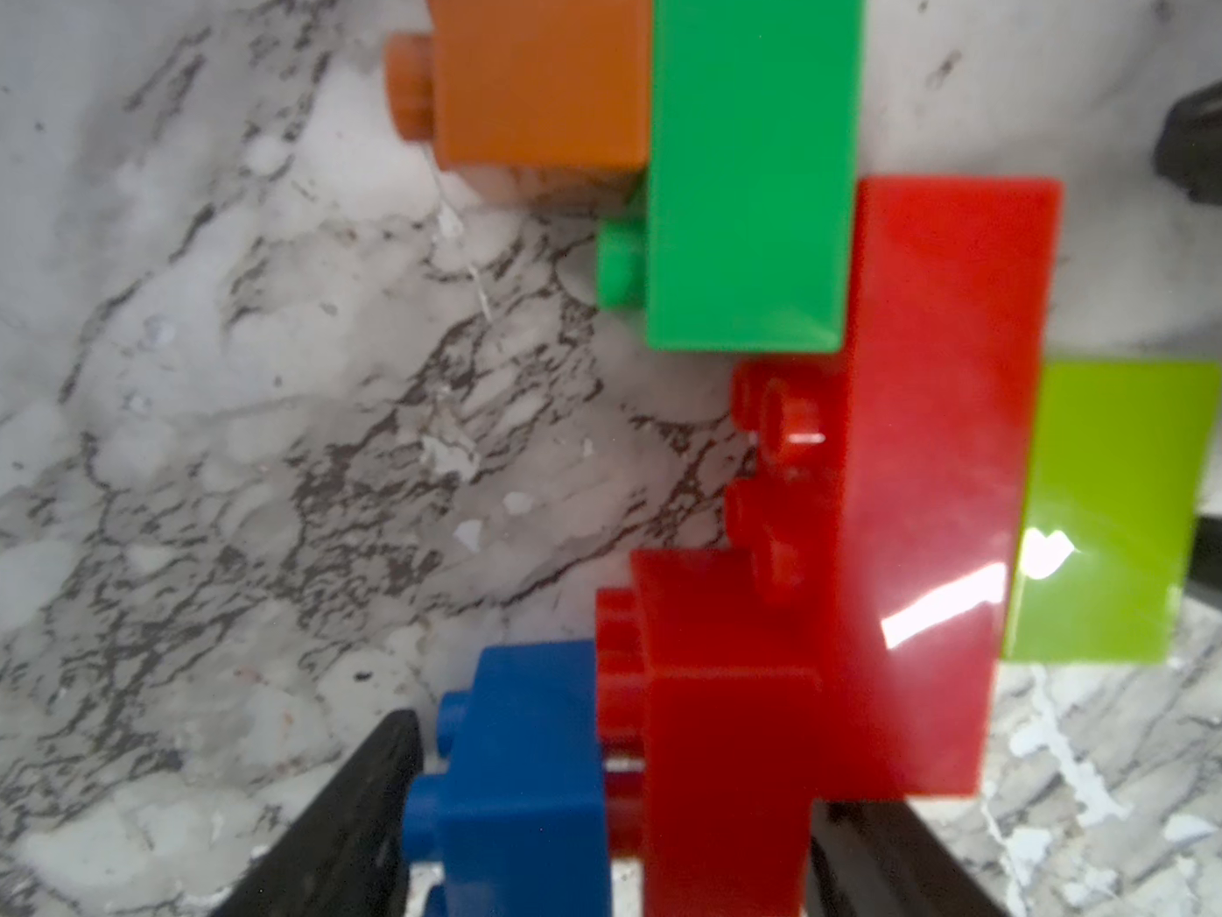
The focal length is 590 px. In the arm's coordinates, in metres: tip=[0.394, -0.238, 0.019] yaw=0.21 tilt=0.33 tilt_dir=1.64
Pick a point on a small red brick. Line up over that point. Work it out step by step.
Small red brick: at (717, 739)
Spot straight below the gripper: (601, 735)
Error right in the picture: about 0.011 m
Error up in the picture: about 0.021 m
Picture right, in the arm's axes = (cos(yaw), sin(yaw)) = (cos(0.21), sin(0.21)) = (0.978, 0.208)
Picture up, in the arm's axes = (-sin(yaw), cos(yaw)) = (-0.208, 0.978)
Move = error right * picture right + error up * picture up = 0.011 * (0.978, 0.208) + 0.021 * (-0.208, 0.978) = (0.006, 0.023) m
Target = tip + move = (0.394, -0.238) + (0.006, 0.023) = (0.400, -0.215) m
Distance to move = sqrt(0.006^2 + 0.023^2) = 0.024 m
Lined up before moving (within 0.02 m)? 0.024 >= 0.02, so no
